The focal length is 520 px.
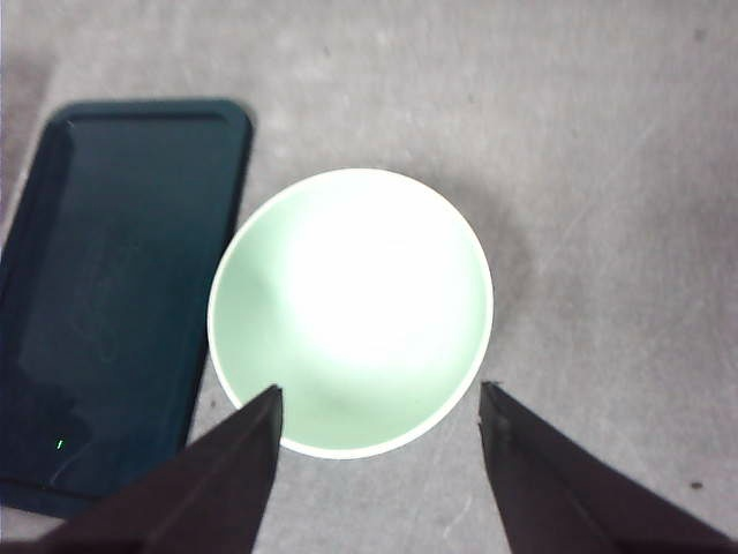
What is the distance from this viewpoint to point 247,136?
343mm

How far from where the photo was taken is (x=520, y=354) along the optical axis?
0.273m

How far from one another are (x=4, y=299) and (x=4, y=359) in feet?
0.133

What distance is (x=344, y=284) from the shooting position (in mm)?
305

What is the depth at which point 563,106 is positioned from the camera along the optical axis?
30.6cm

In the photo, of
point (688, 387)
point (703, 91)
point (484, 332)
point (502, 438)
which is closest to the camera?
point (502, 438)

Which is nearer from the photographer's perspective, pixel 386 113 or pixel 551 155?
pixel 551 155

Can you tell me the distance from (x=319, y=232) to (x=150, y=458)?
0.158 metres

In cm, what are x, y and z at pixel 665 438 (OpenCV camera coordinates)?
(13.6, 7.7, 24.8)

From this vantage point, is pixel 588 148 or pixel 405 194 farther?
pixel 588 148

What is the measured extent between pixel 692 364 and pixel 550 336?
0.066 meters

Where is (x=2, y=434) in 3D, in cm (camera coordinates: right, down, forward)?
(-22.9, 9.6, 31.7)

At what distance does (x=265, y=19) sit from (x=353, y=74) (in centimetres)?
8.7

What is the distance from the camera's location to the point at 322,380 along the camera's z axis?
0.292 m

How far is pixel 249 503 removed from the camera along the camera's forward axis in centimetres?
9.9

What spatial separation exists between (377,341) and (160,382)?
5.11 inches

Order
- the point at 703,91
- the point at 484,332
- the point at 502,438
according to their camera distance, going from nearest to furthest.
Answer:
the point at 502,438 < the point at 484,332 < the point at 703,91

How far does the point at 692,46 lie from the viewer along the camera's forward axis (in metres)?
0.301

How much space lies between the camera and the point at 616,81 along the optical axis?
0.998 ft

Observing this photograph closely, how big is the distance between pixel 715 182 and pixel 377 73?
0.207 metres

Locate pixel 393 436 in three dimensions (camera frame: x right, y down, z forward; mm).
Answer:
(6, 69, 224)

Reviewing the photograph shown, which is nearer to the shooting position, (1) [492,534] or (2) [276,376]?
(1) [492,534]

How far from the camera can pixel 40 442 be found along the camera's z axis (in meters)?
0.310
